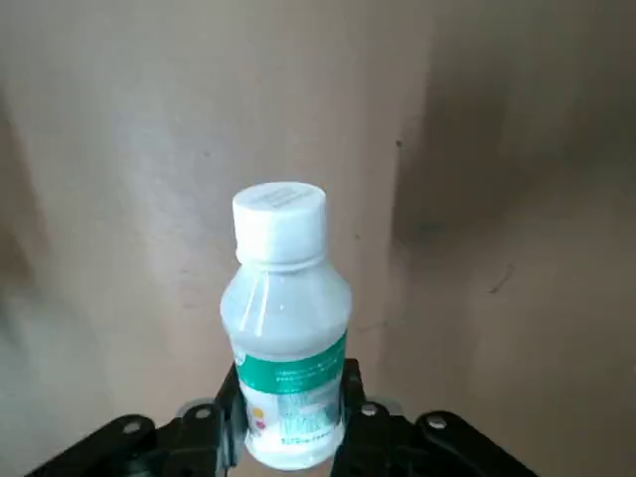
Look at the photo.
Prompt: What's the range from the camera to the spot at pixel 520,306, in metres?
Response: about 0.220 m

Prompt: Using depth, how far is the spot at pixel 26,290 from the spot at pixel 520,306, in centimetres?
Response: about 33.6 cm

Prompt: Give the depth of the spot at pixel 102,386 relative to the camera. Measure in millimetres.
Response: about 315 mm

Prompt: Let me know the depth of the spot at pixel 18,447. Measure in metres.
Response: about 0.378 m

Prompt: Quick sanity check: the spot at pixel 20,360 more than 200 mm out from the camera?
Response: yes

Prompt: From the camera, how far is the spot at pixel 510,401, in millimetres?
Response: about 253 mm

